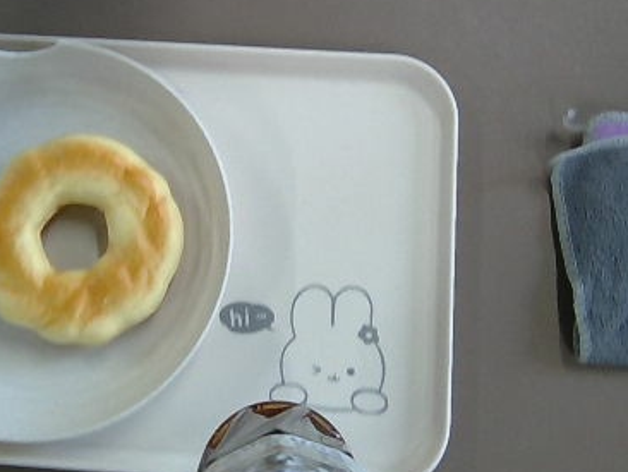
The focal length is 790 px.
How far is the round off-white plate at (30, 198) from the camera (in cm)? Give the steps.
Real span ≈ 20.0 cm
Edge pixels: (13, 54), (59, 437)
Apparent span = √((59 - 13)² + (437 - 54)²) = 386 px
Distance from the camera = focal length · real span / apparent span = 790 · 20.0 / 386 = 40.9 cm
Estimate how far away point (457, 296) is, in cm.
41.2
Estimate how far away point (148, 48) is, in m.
0.43
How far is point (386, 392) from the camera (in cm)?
40.4
